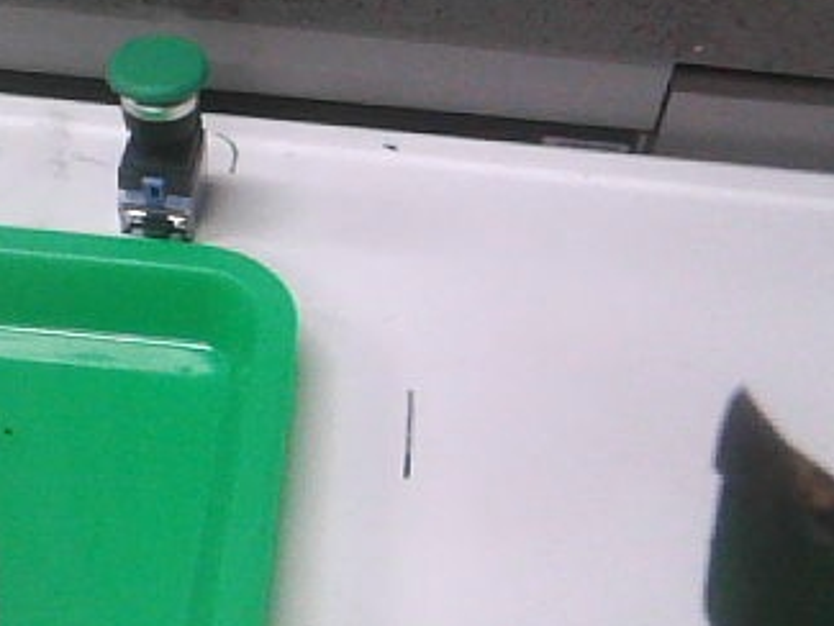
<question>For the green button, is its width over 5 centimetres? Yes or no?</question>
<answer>No</answer>
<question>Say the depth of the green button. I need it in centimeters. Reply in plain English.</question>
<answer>Looks like 47.0 centimetres.</answer>
